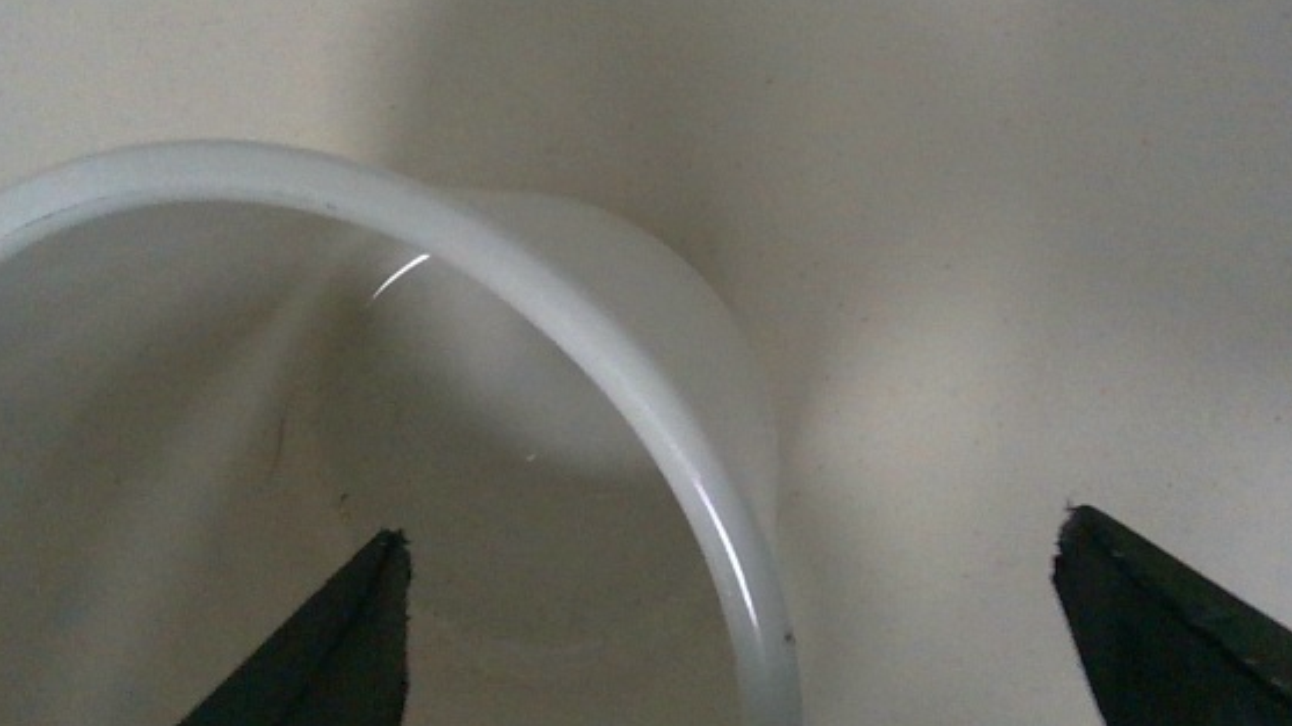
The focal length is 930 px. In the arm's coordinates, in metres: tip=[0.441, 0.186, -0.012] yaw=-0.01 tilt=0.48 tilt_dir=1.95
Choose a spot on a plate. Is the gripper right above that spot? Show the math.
Plate: pixel (548, 437)
Spot straight below the gripper: (732, 432)
Gap right in the picture: about -0.031 m
Gap up in the picture: about 0.000 m
Picture right, in the arm's axes = (cos(yaw), sin(yaw)) = (cos(-0.01), sin(-0.01)) = (1.000, -0.010)
Picture up, in the arm's axes = (-sin(yaw), cos(yaw)) = (0.010, 1.000)
Move = gap right * picture right + gap up * picture up = -0.031 * (1.000, -0.010) + 0.000 * (0.010, 1.000) = (-0.031, 0.000) m
Goal = tip + move = (0.441, 0.186) + (-0.031, 0.000) = (0.410, 0.186) m
Distance to move = sqrt((-0.031)^2 + 0.000^2) = 0.031 m
Lined up (within 0.02 m)? 0.031 >= 0.02, so no
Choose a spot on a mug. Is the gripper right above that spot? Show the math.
Mug: pixel (641, 344)
Spot straight below the gripper: (732, 432)
Gap right in the picture: about -0.001 m
Gap up in the picture: about 0.023 m
Picture right, in the arm's axes = (cos(yaw), sin(yaw)) = (cos(-0.01), sin(-0.01)) = (1.000, -0.010)
Picture up, in the arm's axes = (-sin(yaw), cos(yaw)) = (0.010, 1.000)
Move = gap right * picture right + gap up * picture up = -0.001 * (1.000, -0.010) + 0.023 * (0.010, 1.000) = (-0.001, 0.023) m
Goal = tip + move = (0.441, 0.186) + (-0.001, 0.023) = (0.440, 0.209) m
Distance to move = sqrt((-0.001)^2 + 0.023^2) = 0.023 m
Lined up (within 0.02 m)? 0.023 >= 0.02, so no
